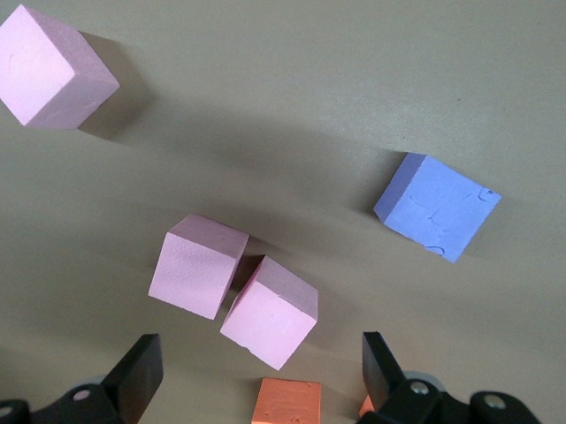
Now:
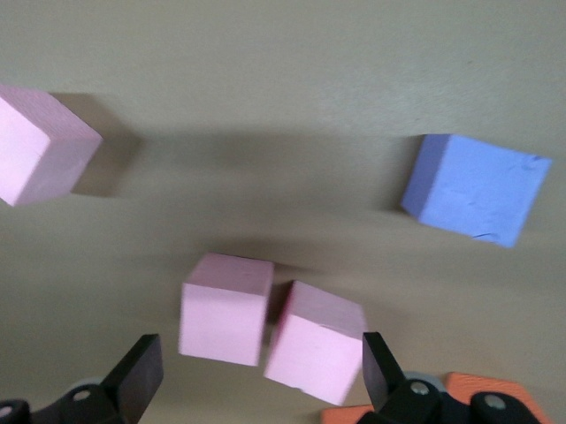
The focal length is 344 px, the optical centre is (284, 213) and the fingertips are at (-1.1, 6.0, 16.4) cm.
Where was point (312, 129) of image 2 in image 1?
[312, 124]
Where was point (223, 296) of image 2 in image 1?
[199, 251]
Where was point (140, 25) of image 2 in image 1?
out of view
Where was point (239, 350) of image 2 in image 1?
[202, 302]
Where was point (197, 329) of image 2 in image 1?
[169, 275]
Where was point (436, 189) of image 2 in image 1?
[404, 198]
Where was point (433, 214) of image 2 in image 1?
[397, 220]
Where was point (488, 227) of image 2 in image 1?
[439, 241]
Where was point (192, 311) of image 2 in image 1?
[169, 258]
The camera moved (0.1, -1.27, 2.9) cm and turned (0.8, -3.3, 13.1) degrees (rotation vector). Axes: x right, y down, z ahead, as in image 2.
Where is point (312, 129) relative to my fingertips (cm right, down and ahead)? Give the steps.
Match in image 1: (312, 124)
Lens distortion: small
With the camera's turn undone = (312, 124) rotated by (-0.8, 3.3, -13.1) degrees = (311, 122)
Parallax in y = 122 - 129 = -7 px, too small to triangulate
Estimated depth ≈ 27.1 cm
Right of the camera = (x - centre x) · depth / focal length = (312 - 284) · 27.1 / 344 = 2.2 cm
Down from the camera = (y - centre y) · depth / focal length = (129 - 213) · 27.1 / 344 = -6.6 cm
From the fingertips = (right, down, depth) - fingertips = (2.2, -6.6, 27.1) - (-1.1, 6.0, 16.4) = (3.3, -12.6, 10.7) cm
If I closed now, would that point be between the fingertips? no
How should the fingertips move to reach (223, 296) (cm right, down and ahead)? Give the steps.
Match in image 1: (199, 251)
Lens distortion: small
With the camera's turn undone = (199, 251) rotated by (-0.8, 3.3, -13.1) degrees = (231, 271)
Parallax in y = 271 - 296 = -25 px
Pixels from centre = 271 - 213 = 58 px
Depth = (focal length · move down - pixels from centre · move ahead) / parallax = (344 · (-1.27) - 58 · 2.9) / (-25) = (-436.88 - 168.2) / (-25) = -605.08 / (-25) = 24.2 cm
Right of the camera = (x - centre x) · depth / focal length = (223 - 284) · 24.2 / 344 = -4.3 cm
Down from the camera = (y - centre y) · depth / focal length = (296 - 213) · 24.2 / 344 = 5.8 cm
From the fingertips = (right, down, depth) - fingertips = (-4.3, 5.8, 24.2) - (-1.1, 6.0, 16.4) = (-3.2, -0.2, 7.8) cm
If I closed now, would that point be between the fingertips? no
